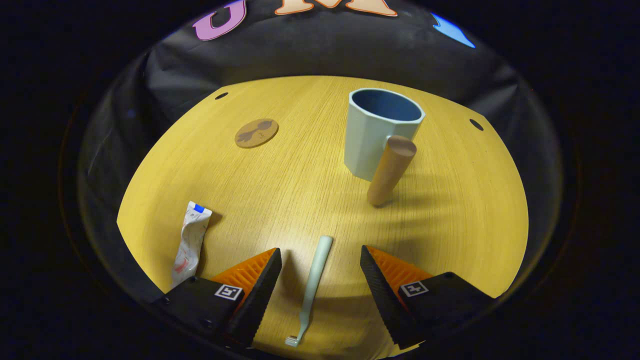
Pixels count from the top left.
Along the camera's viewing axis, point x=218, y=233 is 17cm out.
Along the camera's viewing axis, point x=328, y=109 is 29cm out.
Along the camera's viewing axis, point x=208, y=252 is 15cm out.
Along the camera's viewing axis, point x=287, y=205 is 19cm out.
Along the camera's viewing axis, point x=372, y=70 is 37cm out.
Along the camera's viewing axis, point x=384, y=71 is 36cm out.
